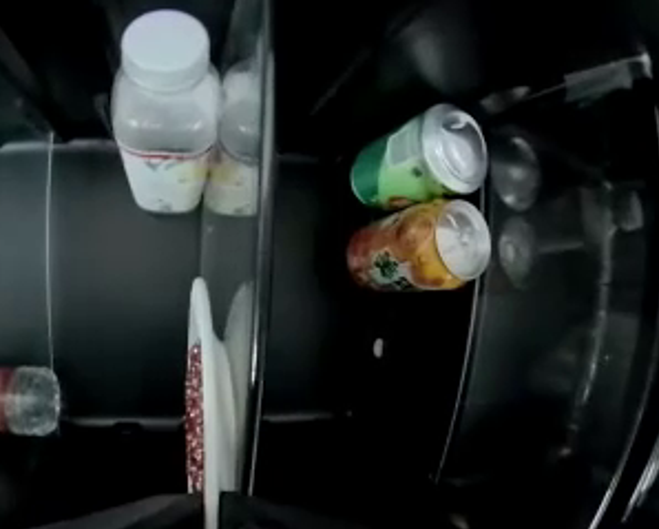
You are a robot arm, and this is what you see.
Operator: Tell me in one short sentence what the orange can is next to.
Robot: The orange can is next to a green can.
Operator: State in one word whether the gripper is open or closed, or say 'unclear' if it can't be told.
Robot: Unclear
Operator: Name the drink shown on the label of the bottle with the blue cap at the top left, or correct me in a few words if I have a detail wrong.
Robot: The bottle's cap is white, not blue.
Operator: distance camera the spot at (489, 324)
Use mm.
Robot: 268 millimeters
